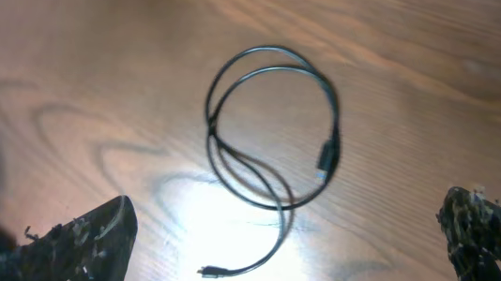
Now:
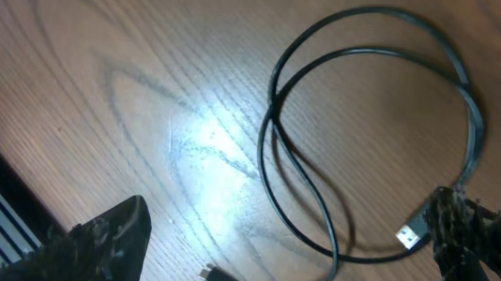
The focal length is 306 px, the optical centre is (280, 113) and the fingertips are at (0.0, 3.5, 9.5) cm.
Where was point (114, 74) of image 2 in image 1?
[103, 150]
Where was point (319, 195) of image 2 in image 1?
[259, 175]
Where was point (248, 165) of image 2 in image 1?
[208, 174]
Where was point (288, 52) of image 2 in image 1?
[210, 91]
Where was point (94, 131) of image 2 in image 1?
[93, 197]
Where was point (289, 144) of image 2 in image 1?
[230, 150]
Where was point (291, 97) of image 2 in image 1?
[220, 119]
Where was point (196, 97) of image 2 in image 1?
[163, 145]
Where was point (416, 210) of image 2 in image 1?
[318, 157]
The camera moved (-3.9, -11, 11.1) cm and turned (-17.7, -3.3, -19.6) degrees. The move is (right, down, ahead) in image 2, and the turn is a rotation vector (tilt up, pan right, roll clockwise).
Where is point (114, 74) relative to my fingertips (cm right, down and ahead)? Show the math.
Same point in image 1: (103, 150)
Lens distortion: small
Without the rotation = (103, 150) rotated by (17.7, 3.3, 19.6) degrees = (133, -3)
Shift in y = -3 - 74 = -77 px
Pixels from centre = -3 - 113 = -116 px
Depth = (focal length * move down - pixels from centre * move ahead) / shift = (306 * (-11) - (-116) * 11.1) / (-77) = (-3366 - (-1287.6)) / (-77) = -2078.4 / (-77) = 27.0 cm
Right of the camera = (x - centre x) * depth / focal length = (114 - 280) * 27.0 / 306 = -14.6 cm
Down from the camera = (y - centre y) * depth / focal length = (74 - 113) * 27.0 / 306 = -3.4 cm
From the fingertips = (right, down, depth) - fingertips = (-14.6, -3.4, 27.0) - (0.0, 3.5, 9.5) = (-14.6, -6.9, 17.5) cm
Between the fingers? no
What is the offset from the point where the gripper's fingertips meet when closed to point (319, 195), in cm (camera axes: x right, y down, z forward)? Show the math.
Same point in image 1: (259, 175)
Lens distortion: small
Without the rotation = (259, 175) rotated by (17.7, 3.3, 19.6) degrees = (273, 74)
Shift in y = 74 - 195 = -121 px
Pixels from centre = 74 - 113 = -39 px
Depth = (focal length * move down - pixels from centre * move ahead) / shift = (306 * (-11) - (-39) * 11.1) / (-121) = (-3366 - (-432.9)) / (-121) = -2933.1 / (-121) = 24.2 cm
Right of the camera = (x - centre x) * depth / focal length = (319 - 280) * 24.2 / 306 = 3.1 cm
Down from the camera = (y - centre y) * depth / focal length = (195 - 113) * 24.2 / 306 = 6.5 cm
From the fingertips = (right, down, depth) - fingertips = (3.1, 6.5, 24.2) - (0.0, 3.5, 9.5) = (3.1, 3.0, 14.7) cm
Between the fingers? no
